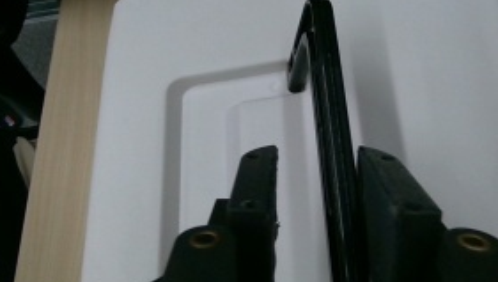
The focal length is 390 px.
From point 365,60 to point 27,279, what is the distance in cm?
31.3

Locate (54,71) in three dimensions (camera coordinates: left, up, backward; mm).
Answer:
(189, 67, -390)

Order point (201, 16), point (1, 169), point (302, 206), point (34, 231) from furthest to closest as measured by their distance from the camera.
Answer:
point (1, 169), point (34, 231), point (201, 16), point (302, 206)

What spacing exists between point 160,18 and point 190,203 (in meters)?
0.089

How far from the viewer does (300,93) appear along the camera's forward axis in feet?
0.506

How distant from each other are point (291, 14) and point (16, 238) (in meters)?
0.386

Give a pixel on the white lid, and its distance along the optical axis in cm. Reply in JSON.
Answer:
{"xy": [450, 70], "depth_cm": 14.0}

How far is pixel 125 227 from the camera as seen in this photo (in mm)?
152

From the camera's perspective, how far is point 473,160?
0.126m

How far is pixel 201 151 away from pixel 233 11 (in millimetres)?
66

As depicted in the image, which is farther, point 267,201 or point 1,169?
point 1,169

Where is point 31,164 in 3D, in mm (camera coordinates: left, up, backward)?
(250, -27, -462)

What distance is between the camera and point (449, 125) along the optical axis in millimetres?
133

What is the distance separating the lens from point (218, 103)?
0.167 m

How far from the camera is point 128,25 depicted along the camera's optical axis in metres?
0.188

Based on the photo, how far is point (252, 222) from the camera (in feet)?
0.242

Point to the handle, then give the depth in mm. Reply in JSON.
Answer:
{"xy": [328, 114], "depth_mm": 92}

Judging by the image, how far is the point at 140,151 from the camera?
0.163 metres

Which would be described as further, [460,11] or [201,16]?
[201,16]
